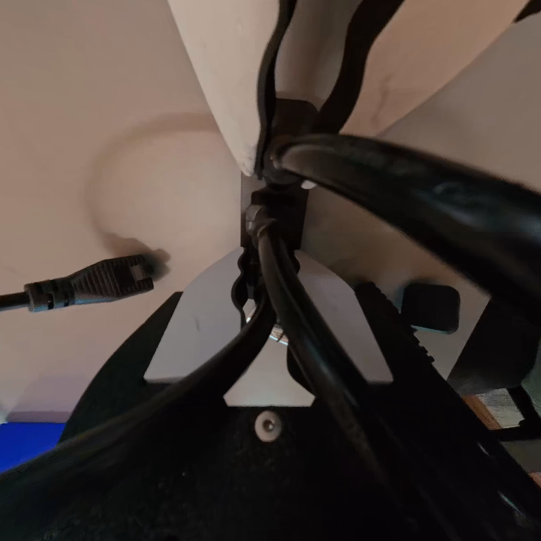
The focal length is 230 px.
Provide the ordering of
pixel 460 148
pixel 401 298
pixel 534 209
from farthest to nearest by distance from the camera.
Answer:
pixel 401 298 > pixel 460 148 > pixel 534 209

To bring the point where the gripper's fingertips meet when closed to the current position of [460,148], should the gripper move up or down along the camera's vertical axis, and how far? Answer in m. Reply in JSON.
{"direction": "up", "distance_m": 0.063}

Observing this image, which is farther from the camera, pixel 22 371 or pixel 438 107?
pixel 22 371

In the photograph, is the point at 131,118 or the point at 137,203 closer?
the point at 131,118

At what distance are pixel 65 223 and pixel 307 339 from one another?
195 mm

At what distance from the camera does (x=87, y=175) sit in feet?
0.486

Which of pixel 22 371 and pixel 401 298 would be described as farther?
pixel 22 371

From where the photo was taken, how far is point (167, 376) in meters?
0.063

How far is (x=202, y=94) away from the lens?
5.01 inches

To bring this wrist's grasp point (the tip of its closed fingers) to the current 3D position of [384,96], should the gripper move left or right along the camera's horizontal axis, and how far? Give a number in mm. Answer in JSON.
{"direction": "right", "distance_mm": 27}

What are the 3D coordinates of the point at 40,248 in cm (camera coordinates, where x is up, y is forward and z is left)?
(1.7, 17.4, 17.6)

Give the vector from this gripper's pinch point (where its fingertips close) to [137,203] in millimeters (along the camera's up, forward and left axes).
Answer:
(35, 14, 92)

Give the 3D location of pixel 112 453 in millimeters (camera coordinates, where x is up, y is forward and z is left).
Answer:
(-37, 46, 32)

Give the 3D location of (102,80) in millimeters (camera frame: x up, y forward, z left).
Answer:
(104, 124, 92)

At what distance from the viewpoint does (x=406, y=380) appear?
0.062 metres

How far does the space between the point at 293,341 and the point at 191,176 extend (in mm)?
129

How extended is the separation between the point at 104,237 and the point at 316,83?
173 millimetres

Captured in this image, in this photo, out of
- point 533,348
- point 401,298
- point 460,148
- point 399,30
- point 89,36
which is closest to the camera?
point 399,30

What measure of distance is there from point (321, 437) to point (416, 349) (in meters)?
0.043

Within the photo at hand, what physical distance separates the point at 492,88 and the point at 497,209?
0.553 ft

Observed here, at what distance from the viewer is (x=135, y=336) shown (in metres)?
0.074

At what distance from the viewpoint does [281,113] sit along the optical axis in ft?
0.393

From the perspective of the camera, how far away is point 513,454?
1.016ft

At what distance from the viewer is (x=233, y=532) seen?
3.6cm

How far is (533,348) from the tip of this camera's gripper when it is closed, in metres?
0.299

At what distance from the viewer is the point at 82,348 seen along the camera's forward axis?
22.5cm
